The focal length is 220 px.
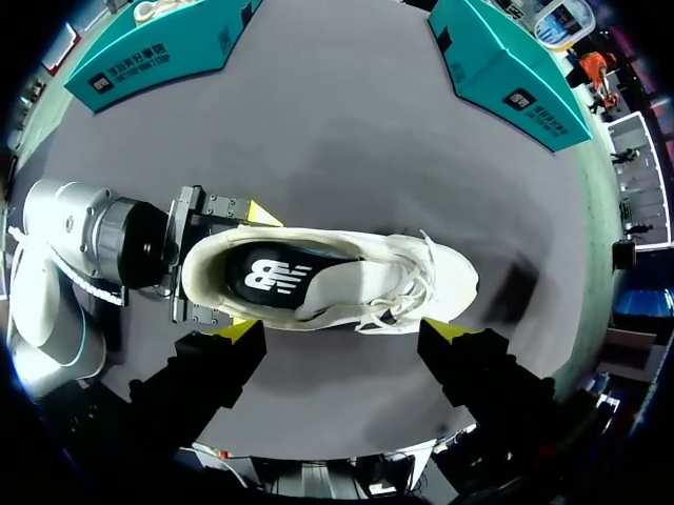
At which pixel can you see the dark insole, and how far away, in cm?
(269, 276), 19.6 cm

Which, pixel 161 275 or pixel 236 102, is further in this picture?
pixel 236 102

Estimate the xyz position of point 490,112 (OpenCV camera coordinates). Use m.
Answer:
(0.285, -0.250, 0.304)

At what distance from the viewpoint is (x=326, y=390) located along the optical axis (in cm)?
23.5

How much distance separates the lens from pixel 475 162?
0.29 metres

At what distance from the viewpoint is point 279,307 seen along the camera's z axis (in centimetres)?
19.6

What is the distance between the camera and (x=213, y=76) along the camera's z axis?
0.23 meters

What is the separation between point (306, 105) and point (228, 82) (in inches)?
5.39

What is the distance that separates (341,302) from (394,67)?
36.1cm

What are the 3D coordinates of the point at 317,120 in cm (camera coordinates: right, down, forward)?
(-3.1, -15.5, 25.3)

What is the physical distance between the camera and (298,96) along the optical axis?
0.823 feet

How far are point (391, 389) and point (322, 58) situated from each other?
495 millimetres

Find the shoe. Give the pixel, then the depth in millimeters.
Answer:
(347, 280), 172 millimeters

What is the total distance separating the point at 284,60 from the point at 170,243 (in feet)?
0.99

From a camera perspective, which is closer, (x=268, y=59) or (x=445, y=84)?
(x=268, y=59)

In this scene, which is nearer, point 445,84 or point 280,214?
point 280,214

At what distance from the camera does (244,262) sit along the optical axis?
0.19 metres

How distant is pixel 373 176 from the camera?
259mm

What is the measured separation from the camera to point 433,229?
26.7 cm
